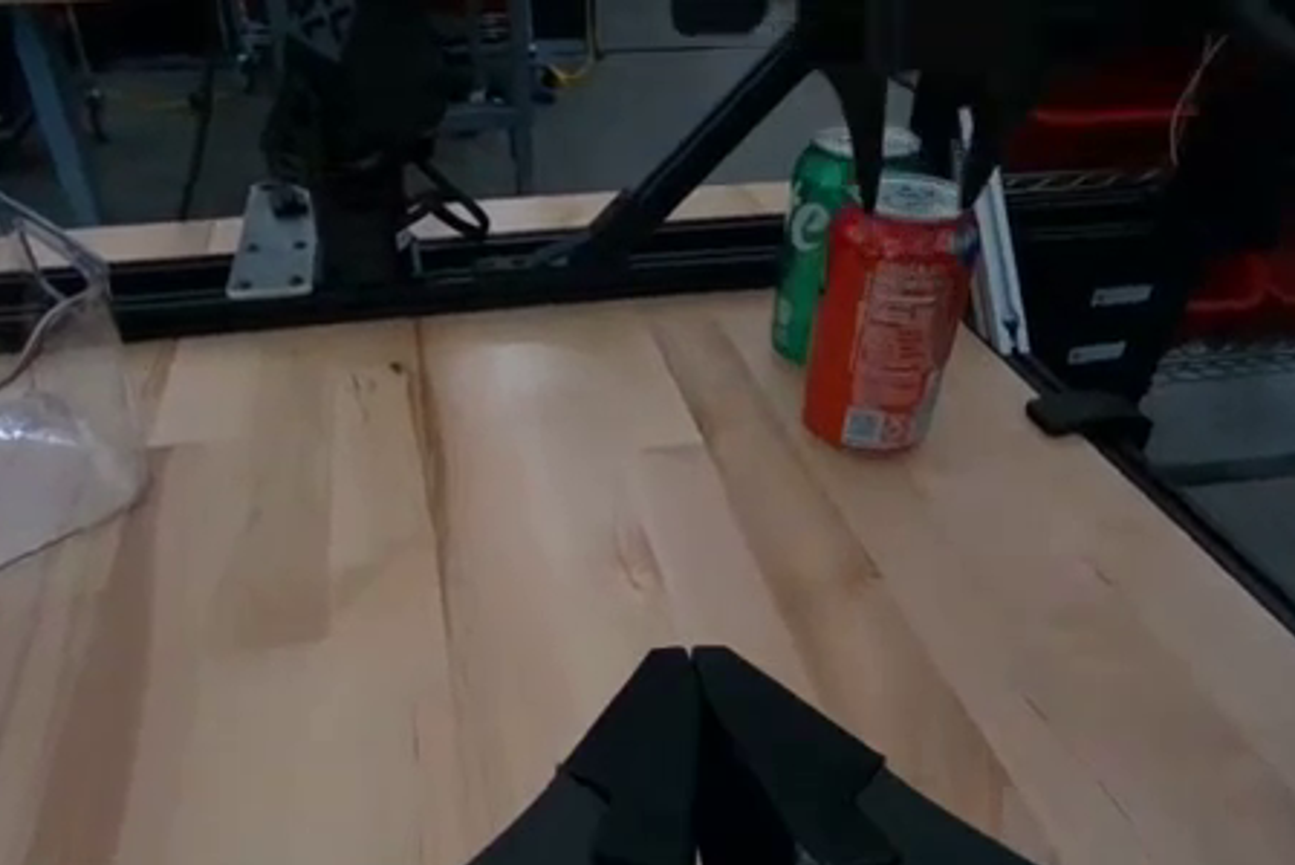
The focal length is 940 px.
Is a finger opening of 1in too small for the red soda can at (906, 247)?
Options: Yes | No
Yes

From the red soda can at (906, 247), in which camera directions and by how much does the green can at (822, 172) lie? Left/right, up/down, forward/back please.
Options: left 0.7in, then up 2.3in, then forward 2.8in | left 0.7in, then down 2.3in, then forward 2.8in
left 0.7in, then up 2.3in, then forward 2.8in

